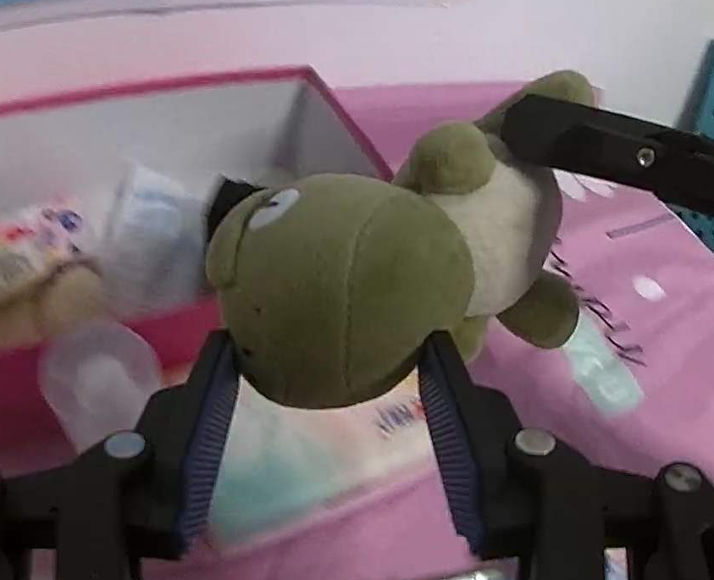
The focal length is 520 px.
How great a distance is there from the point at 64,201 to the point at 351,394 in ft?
0.904

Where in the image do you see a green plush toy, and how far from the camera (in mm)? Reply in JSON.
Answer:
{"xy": [348, 277], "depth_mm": 108}

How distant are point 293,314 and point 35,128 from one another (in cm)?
27.0

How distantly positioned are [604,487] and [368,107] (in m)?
0.408

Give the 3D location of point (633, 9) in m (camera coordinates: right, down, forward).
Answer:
(0.356, -0.334, 0.516)

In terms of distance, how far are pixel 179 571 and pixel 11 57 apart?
0.338 metres

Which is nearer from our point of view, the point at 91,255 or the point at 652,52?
the point at 91,255

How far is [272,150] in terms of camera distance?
38.6 centimetres

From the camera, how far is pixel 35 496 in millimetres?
64

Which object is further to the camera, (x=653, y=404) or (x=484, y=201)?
(x=653, y=404)

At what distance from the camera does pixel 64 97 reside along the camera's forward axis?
0.269 metres

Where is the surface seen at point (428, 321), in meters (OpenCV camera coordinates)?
(0.016, 0.007, 0.118)

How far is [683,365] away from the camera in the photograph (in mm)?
365

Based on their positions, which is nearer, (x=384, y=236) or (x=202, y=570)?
(x=384, y=236)

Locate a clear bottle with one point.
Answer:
(98,378)

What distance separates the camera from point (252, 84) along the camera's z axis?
33.3cm

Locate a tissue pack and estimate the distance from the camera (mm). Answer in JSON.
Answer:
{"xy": [323, 463], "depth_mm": 216}

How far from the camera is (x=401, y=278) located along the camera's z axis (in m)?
0.112

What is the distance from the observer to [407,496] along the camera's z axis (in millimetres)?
269

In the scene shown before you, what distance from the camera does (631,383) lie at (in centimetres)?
34.6
